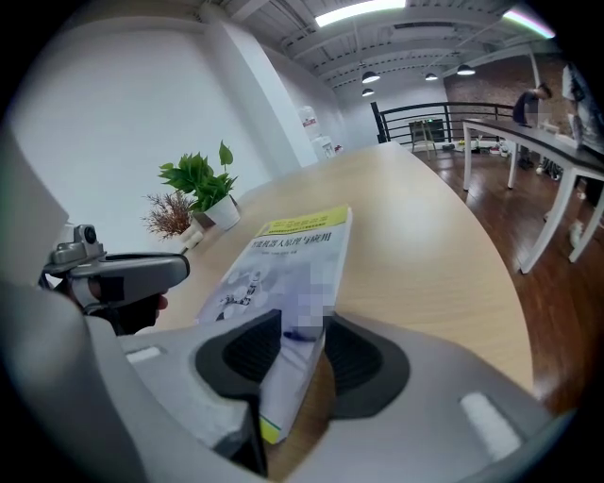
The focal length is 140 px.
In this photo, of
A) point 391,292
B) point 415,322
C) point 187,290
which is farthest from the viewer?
point 187,290

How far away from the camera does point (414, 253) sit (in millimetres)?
119

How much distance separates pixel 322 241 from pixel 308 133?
1.943 meters

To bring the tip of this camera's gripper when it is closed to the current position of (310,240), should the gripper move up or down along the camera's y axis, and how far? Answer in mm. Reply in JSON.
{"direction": "up", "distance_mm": 52}

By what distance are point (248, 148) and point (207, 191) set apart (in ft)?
3.052

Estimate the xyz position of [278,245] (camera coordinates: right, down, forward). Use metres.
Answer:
(-0.038, 0.010, 0.211)

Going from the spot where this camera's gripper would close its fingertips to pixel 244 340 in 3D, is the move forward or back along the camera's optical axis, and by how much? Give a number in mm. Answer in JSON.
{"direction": "back", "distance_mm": 47}

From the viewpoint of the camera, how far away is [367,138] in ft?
13.036

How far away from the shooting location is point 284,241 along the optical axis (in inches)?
8.43

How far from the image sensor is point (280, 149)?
1.183 meters

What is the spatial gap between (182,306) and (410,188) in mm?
484

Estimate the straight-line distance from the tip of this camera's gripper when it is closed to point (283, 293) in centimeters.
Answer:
3.7

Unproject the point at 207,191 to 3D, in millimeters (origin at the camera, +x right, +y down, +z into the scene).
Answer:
(-304, -149, 383)

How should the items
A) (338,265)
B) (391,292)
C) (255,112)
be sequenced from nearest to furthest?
(391,292), (338,265), (255,112)

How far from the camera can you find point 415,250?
0.120m

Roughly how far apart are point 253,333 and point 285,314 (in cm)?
5.7

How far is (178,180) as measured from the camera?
31.5 cm

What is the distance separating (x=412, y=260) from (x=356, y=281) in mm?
58

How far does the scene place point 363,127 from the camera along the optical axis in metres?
3.766

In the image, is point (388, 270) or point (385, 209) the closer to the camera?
point (388, 270)

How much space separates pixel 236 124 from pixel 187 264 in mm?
1355

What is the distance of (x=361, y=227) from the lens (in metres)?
0.179

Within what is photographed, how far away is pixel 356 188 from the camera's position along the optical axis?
0.899 feet

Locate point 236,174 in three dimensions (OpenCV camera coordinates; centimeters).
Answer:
(-51.2, -48.9, 96.2)

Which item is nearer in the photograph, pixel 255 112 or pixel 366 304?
pixel 366 304

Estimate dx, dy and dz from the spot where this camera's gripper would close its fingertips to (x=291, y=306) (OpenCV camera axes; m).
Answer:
(-0.005, 0.010, 0.020)

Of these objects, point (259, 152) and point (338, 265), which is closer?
point (338, 265)
